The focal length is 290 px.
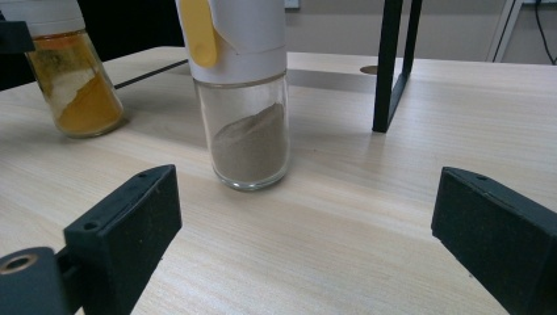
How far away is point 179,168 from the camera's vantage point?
281 millimetres

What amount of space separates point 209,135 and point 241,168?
0.037 m

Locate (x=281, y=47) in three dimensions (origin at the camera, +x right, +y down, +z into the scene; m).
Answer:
(0.002, -0.075, 0.196)

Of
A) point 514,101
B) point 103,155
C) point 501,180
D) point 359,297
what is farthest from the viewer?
point 514,101

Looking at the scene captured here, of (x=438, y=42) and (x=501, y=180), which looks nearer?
(x=501, y=180)

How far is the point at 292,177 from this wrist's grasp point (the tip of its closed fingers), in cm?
14.7

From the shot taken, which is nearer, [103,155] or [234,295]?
[234,295]

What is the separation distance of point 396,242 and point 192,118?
11.39 inches

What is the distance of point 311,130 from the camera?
333 millimetres

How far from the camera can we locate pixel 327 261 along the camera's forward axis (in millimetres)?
183

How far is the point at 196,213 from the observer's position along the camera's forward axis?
0.742ft

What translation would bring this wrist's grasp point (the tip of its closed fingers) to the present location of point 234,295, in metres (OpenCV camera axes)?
(-0.034, 0.075, 0.054)

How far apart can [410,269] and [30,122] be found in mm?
493

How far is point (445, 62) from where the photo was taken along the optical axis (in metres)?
0.530

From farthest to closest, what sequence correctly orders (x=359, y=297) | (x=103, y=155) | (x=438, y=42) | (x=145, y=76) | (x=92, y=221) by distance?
1. (x=438, y=42)
2. (x=145, y=76)
3. (x=103, y=155)
4. (x=359, y=297)
5. (x=92, y=221)

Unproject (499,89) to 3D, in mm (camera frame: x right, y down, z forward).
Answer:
(318, -97, 406)

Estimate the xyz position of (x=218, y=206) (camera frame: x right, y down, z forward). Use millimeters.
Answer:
(-48, 40, 232)

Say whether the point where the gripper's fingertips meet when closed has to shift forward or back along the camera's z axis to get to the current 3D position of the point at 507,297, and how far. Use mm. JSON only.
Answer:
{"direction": "back", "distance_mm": 41}

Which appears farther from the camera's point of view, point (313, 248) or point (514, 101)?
point (514, 101)

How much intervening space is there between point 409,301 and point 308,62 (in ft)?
1.661

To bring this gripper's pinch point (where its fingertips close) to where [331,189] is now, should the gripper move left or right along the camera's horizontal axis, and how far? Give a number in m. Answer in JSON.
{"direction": "right", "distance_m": 0.036}

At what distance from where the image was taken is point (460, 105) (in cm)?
36.9

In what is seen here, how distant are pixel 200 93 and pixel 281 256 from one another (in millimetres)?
129

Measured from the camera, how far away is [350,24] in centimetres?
141.6

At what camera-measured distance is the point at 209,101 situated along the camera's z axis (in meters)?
0.208

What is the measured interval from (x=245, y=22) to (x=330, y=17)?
1.448 meters

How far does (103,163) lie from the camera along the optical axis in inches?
11.62
